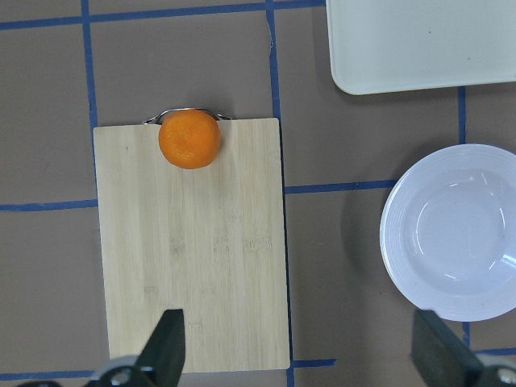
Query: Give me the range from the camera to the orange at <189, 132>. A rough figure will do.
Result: About 43 cm.
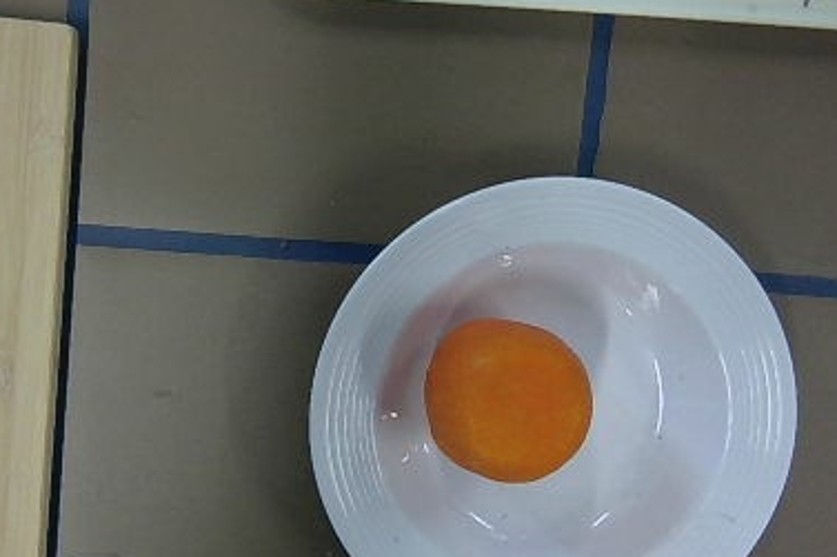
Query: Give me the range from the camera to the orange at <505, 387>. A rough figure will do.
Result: About 43 cm.
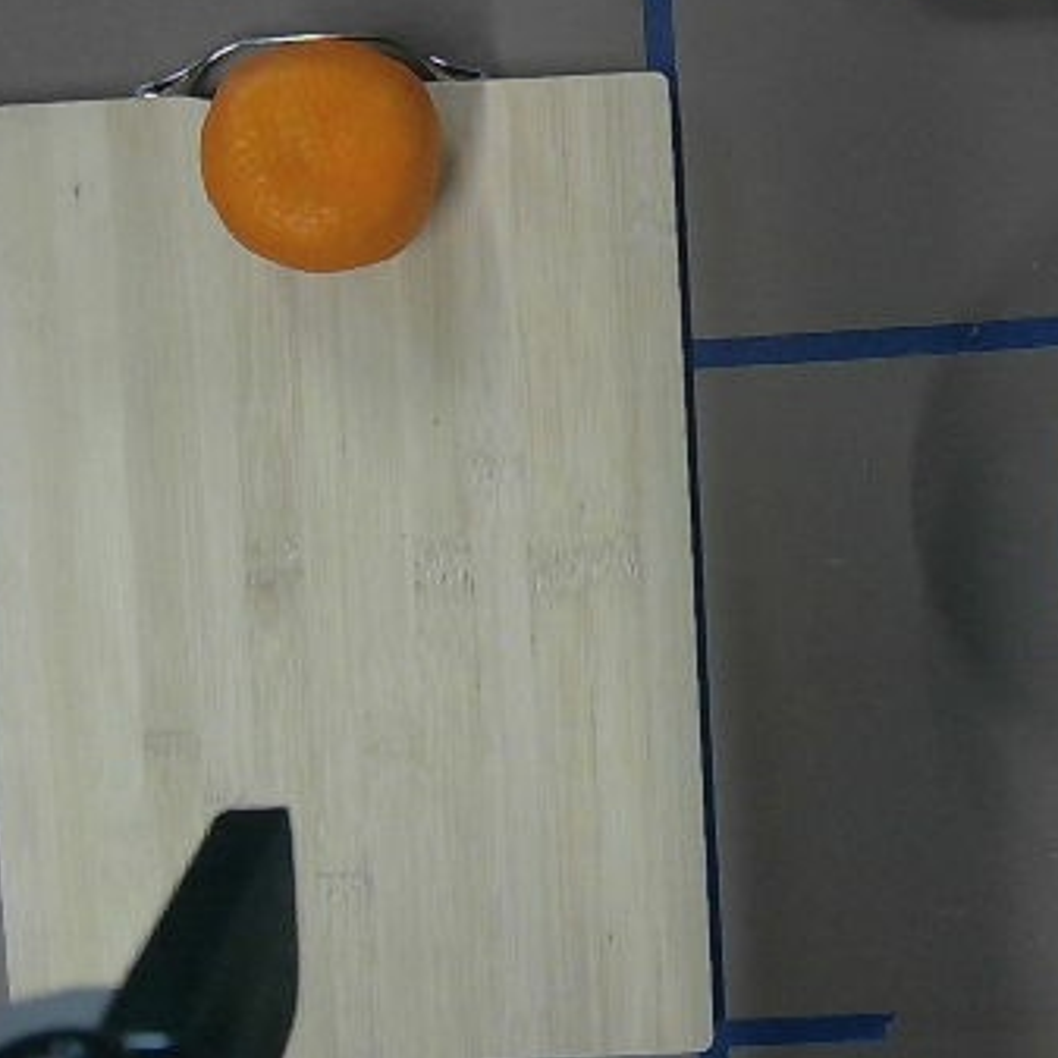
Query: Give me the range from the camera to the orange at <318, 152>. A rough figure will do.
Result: About 43 cm.
